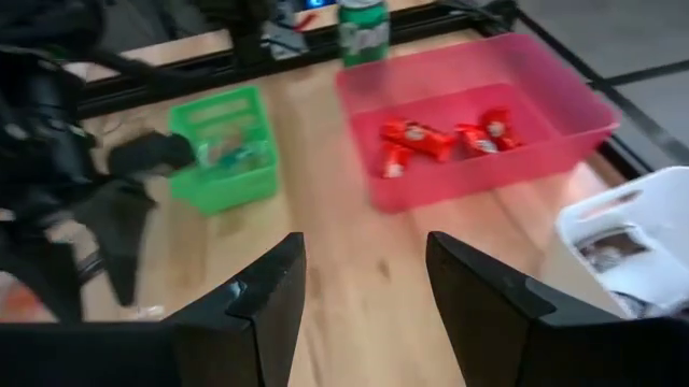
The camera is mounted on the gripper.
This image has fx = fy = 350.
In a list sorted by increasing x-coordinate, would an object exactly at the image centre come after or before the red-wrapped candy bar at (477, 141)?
Before
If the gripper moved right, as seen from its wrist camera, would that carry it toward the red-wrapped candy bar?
Yes
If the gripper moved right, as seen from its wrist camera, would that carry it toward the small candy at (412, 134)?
Yes
